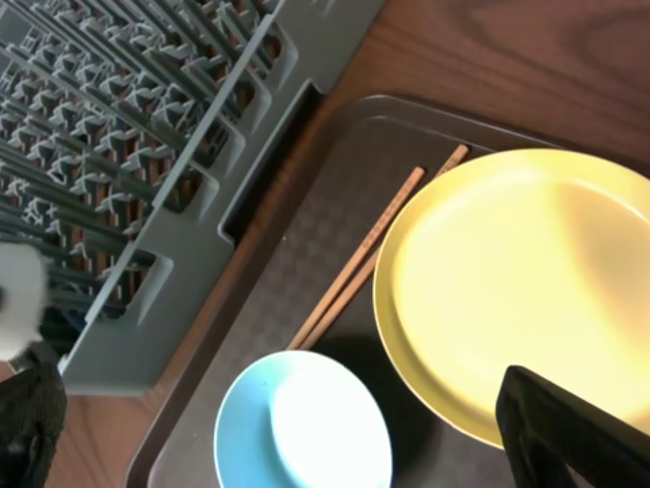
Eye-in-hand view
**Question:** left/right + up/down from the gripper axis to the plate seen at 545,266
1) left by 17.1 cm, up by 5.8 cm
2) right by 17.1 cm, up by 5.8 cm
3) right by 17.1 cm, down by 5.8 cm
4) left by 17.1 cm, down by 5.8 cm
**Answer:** 3)

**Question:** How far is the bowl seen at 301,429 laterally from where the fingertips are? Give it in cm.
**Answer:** right by 1.8 cm

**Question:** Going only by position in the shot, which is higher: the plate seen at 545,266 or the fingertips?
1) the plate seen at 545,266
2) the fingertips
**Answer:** 1)

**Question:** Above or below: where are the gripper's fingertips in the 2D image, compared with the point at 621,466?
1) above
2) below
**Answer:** 1)

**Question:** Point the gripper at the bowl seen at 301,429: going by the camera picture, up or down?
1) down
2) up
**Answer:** 1)

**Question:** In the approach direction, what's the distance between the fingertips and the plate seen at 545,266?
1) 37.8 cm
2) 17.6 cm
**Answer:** 2)

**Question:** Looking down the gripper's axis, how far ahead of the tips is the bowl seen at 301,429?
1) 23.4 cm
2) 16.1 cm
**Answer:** 2)

